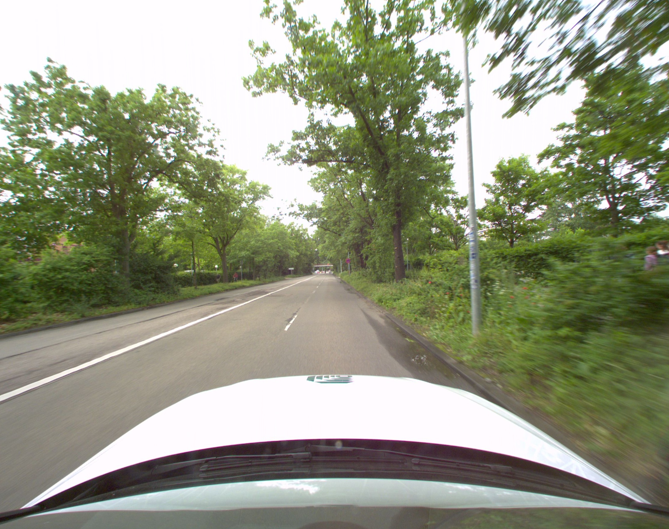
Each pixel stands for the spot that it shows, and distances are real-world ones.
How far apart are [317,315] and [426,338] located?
14.2 ft

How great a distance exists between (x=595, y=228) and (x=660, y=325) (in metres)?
16.4

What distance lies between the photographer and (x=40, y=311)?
36.0ft

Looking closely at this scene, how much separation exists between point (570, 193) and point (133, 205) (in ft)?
77.0

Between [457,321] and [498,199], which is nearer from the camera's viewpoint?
[457,321]

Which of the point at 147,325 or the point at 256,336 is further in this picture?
the point at 147,325

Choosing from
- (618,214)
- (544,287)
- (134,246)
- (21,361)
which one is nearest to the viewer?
(544,287)

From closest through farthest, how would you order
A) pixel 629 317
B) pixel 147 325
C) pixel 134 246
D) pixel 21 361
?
pixel 629 317, pixel 21 361, pixel 147 325, pixel 134 246

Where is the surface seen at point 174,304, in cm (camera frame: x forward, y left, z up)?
(1677, 990, -241)

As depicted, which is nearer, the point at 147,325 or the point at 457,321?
the point at 457,321

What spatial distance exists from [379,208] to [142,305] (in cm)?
1375

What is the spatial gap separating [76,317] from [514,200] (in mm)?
25532

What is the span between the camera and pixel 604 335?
2764 mm

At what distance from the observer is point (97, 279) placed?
13112 mm

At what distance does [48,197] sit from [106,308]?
8.95 metres

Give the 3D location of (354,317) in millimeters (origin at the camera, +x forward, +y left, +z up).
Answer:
(8828, -615, -1666)

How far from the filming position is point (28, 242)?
48.3 ft

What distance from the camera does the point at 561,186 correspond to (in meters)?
14.9

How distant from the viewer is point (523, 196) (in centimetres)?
2042

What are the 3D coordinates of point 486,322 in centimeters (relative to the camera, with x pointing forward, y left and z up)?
(556, -297, -112)

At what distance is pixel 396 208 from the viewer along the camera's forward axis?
459 inches

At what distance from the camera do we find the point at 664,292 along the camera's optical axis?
2929 mm

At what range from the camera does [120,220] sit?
1584 cm
